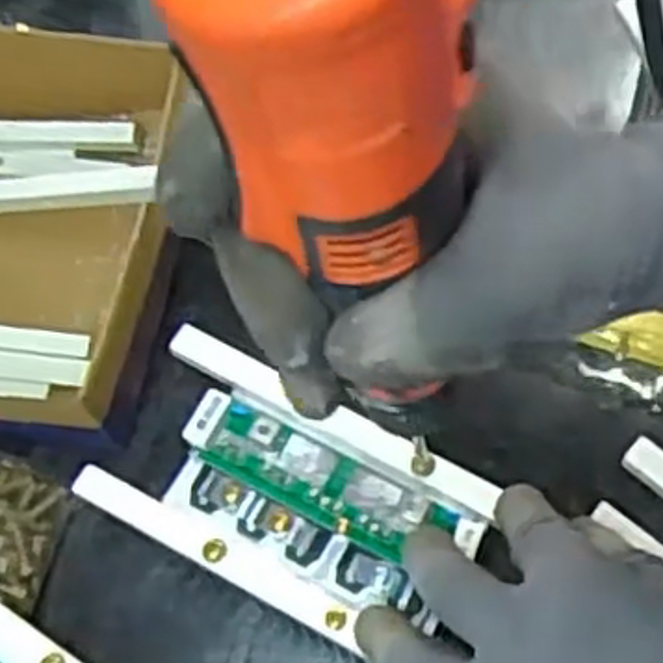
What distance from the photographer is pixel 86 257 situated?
554mm

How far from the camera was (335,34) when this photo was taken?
174 mm

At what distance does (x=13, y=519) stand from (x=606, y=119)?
0.352 meters

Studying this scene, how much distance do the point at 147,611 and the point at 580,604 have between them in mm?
213

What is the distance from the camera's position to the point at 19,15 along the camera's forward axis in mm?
668

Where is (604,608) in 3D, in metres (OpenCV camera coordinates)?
(0.086, 0.087, 0.360)

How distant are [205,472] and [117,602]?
3.20 inches

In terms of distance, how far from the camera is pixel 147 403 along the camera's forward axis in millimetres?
529

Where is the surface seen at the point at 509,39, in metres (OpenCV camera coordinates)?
(0.096, -0.158, 0.616)

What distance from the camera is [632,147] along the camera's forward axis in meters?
0.298

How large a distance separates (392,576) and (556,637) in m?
0.095

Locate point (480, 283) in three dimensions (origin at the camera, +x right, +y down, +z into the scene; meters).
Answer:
(0.032, -0.010, 0.248)

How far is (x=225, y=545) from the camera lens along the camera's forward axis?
461 mm

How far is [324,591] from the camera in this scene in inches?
17.76

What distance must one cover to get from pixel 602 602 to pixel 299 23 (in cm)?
24.8

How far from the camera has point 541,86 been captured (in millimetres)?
611

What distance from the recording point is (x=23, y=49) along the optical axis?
0.543 metres
